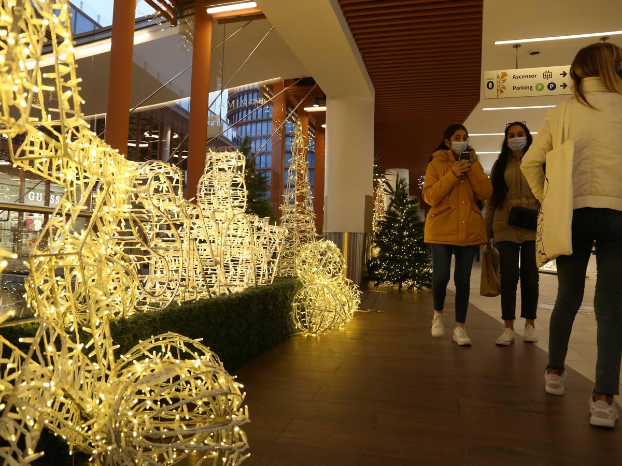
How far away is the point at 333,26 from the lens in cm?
488

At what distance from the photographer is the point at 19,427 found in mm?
934

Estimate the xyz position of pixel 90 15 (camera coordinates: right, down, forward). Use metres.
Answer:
(-2.46, -2.43, 5.28)

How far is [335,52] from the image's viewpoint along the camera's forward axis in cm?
558

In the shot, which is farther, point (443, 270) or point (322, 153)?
point (322, 153)

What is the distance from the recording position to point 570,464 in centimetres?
164

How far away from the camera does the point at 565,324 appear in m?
2.24

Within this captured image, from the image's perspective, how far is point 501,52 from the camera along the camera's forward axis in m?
7.49

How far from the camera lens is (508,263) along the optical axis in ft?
10.8

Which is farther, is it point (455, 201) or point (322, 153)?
point (322, 153)

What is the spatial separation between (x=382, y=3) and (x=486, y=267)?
3.21 meters

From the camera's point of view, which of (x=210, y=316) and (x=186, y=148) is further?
(x=186, y=148)

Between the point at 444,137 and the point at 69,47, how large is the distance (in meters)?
2.97

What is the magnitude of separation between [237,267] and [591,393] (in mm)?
2237

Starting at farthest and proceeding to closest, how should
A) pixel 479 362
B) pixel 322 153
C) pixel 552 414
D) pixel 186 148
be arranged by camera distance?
pixel 322 153 → pixel 186 148 → pixel 479 362 → pixel 552 414

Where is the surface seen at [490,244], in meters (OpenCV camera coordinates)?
(1.28, 0.08, 3.46)

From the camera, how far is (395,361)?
3015mm

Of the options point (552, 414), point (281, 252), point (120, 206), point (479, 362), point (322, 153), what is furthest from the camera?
point (322, 153)

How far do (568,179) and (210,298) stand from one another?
178 cm

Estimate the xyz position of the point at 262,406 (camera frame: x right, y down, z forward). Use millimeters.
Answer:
(-216, 772, 2122)

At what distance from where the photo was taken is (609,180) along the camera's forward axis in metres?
1.99

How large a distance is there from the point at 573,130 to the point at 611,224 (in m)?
0.44

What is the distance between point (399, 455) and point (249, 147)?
318 inches
